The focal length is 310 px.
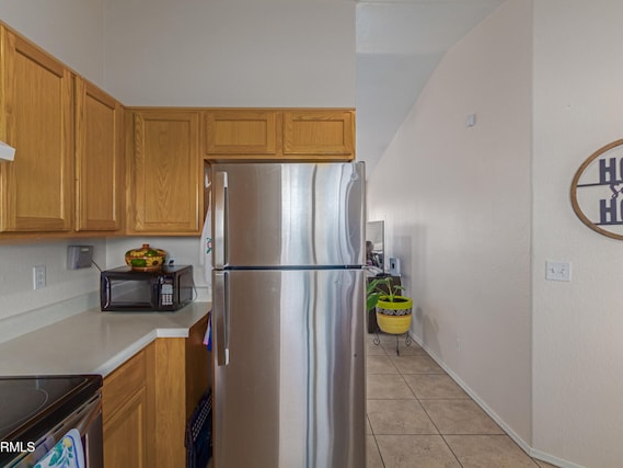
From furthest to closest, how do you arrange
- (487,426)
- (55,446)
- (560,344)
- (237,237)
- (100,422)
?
(487,426) → (560,344) → (237,237) → (100,422) → (55,446)

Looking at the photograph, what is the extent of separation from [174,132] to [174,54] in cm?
63

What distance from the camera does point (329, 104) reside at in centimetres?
224

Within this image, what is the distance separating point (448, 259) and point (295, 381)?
210 centimetres

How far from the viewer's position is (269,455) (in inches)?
62.3

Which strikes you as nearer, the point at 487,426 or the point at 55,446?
the point at 55,446

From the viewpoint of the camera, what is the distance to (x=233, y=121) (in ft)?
6.86

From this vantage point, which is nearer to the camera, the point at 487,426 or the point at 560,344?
the point at 560,344

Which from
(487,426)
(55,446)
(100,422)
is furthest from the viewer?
(487,426)

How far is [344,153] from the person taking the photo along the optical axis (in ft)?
6.93

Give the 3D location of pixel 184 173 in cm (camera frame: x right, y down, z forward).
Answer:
(-84, -40, 206)

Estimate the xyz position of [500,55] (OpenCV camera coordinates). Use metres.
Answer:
(1.35, -1.28, 2.25)

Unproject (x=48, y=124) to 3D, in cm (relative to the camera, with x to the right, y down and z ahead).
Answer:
(-116, -48, 136)

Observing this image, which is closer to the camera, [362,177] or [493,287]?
[362,177]

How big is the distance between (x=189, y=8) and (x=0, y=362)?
237cm

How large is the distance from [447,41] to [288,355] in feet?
9.85

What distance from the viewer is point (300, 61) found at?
7.38ft

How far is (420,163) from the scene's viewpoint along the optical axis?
12.3 feet

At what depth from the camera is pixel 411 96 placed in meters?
3.90

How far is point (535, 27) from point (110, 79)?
9.23ft

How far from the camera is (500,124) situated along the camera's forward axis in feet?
7.35

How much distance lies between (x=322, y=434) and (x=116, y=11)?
9.90 ft

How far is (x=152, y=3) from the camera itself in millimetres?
2197
